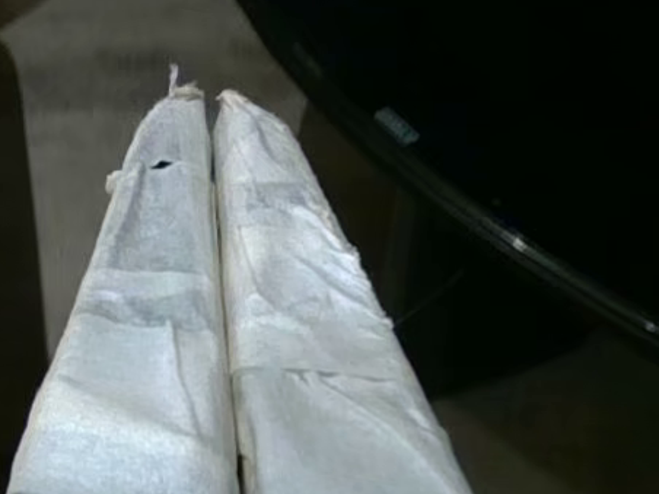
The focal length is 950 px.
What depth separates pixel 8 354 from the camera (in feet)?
2.79

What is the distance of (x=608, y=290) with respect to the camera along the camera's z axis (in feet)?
1.46

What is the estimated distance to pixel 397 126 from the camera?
49.4cm

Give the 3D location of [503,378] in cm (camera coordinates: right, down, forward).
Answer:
(15.2, 11.9, 94.1)

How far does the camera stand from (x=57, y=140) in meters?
1.05

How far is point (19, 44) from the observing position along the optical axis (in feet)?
3.77

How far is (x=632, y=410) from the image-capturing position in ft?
3.14

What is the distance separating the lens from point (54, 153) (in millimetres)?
1031

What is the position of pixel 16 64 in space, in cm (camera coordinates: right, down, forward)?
(-39.1, -22.8, 112.3)

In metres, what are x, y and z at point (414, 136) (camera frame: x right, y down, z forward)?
(0.040, -0.056, 0.491)

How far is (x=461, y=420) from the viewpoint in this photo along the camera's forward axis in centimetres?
90.7

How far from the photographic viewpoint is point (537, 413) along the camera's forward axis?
931 millimetres
